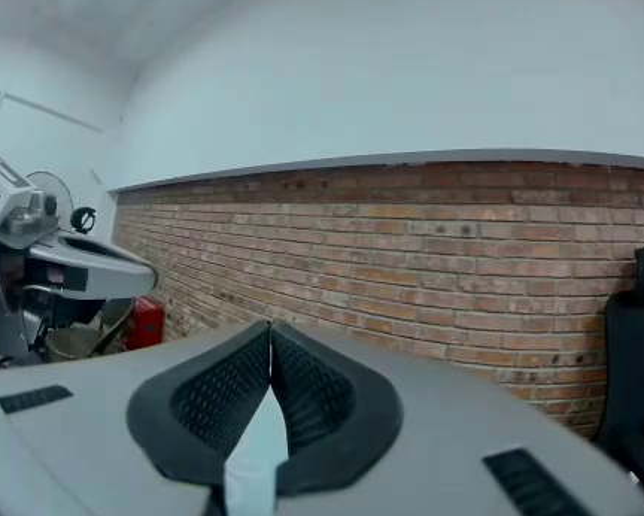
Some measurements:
From where the camera is, is point (x=309, y=361) the more distant one compared to point (x=251, y=316)? Reply YES or NO.
NO.
I'd like the distance from the camera to point (x=131, y=290). (in inches) No need to be exact.
5 inches.
What is the distance between point (x=251, y=316) and point (x=158, y=134), measured point to point (inches)? No need to be exact.
62 inches.
Which is at a greater distance from the camera, point (x=416, y=172) or point (x=91, y=209)?
Point (x=91, y=209).
Report the point-to-point distance between point (x=330, y=278) and point (x=131, y=290). (in inches) No need to be exact.
32 inches.
